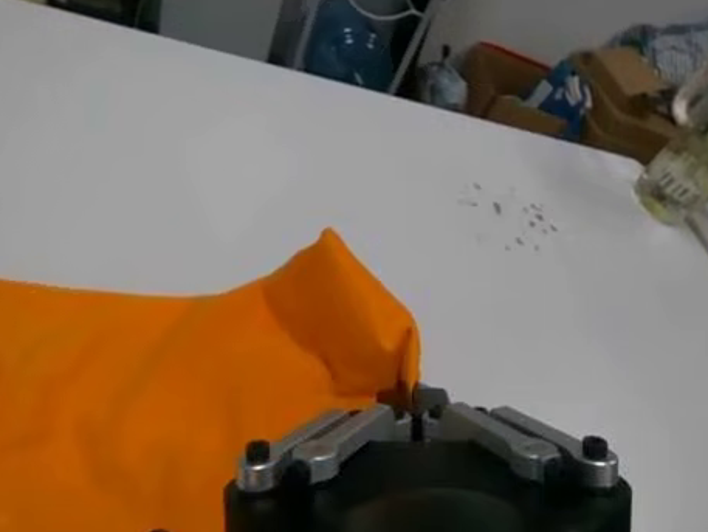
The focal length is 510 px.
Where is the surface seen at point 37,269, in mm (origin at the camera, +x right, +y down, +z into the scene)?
(-176, 2, 294)

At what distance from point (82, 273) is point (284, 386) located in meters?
0.134

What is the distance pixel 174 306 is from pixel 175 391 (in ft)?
0.163

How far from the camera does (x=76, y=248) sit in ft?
1.018

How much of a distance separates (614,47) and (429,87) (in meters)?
0.878

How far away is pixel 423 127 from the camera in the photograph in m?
0.544

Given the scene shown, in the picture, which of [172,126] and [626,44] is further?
[626,44]

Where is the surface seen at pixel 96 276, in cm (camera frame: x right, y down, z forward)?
(-14.9, 0.6, 30.4)

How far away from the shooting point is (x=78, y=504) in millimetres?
249

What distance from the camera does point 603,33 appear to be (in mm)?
1994

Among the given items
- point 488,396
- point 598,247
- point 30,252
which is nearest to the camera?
point 30,252

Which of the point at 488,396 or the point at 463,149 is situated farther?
the point at 463,149

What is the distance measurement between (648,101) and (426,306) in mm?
1924

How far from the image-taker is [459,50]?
6.450 ft

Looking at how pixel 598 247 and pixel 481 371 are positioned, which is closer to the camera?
pixel 481 371

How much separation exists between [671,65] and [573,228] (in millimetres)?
1847

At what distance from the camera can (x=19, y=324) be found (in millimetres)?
267

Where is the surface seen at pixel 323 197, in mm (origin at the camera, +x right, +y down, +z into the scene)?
(-24, -55, 419)

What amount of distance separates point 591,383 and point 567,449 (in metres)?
0.271

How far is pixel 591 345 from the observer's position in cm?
43.1

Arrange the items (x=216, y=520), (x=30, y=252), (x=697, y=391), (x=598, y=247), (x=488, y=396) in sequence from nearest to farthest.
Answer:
(x=216, y=520) < (x=30, y=252) < (x=488, y=396) < (x=697, y=391) < (x=598, y=247)

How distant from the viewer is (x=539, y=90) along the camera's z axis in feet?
6.292

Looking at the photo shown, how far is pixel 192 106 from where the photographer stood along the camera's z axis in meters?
0.426
